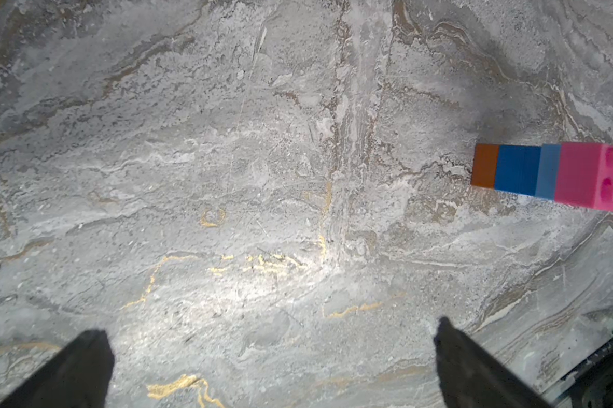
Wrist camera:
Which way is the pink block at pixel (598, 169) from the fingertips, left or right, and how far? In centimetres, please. Something like 16.2 cm right.
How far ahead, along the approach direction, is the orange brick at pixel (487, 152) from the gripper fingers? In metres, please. The orange brick at pixel (487, 152): 0.173 m.
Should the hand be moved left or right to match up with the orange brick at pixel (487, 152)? Looks like right.
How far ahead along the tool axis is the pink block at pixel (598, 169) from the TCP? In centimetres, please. About 9.0 cm, forward only.
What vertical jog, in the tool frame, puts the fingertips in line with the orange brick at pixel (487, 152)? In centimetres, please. You'd move 2.9 cm down.
